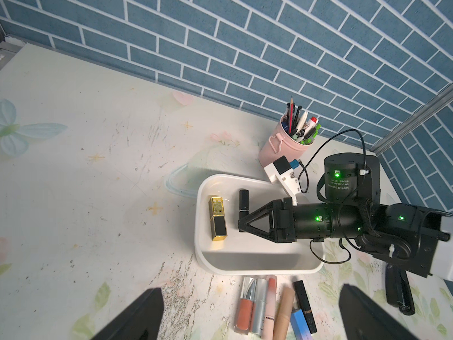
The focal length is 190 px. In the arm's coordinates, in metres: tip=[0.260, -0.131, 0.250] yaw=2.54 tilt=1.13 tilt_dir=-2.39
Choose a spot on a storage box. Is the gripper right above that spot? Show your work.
Storage box: at (256, 253)
Spot straight below the gripper: (179, 314)
Error right in the image: about 0.124 m
Error up in the image: about 0.095 m
Image right, in the arm's axes = (cos(yaw), sin(yaw)) = (cos(2.54), sin(2.54)) = (-0.824, 0.566)
Image up, in the arm's axes = (-sin(yaw), cos(yaw)) = (-0.566, -0.824)
Move = error right * image right + error up * image up = 0.124 * (-0.824, 0.566) + 0.095 * (-0.566, -0.824) = (-0.156, -0.008) m
Goal = tip + move = (0.260, -0.131) + (-0.156, -0.008) = (0.104, -0.139) m
Length of the move = sqrt((-0.156)^2 + (-0.008)^2) = 0.156 m
Lined up (within 0.02 m)? 0.156 >= 0.02, so no
